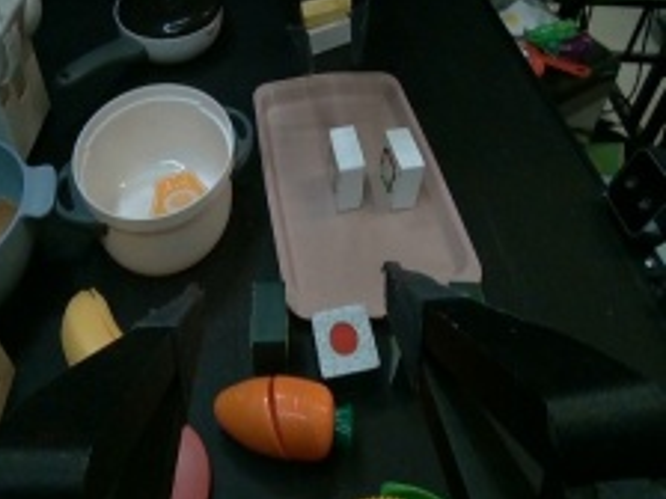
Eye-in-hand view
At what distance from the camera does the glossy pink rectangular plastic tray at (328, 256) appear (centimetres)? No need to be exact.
Around 35 centimetres.
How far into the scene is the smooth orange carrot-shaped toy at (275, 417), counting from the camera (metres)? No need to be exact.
Around 0.25 metres.
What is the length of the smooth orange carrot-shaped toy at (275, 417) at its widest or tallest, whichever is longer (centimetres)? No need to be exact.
Around 7 centimetres.
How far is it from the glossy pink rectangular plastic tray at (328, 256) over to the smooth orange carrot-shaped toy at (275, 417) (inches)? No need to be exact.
Around 5 inches.
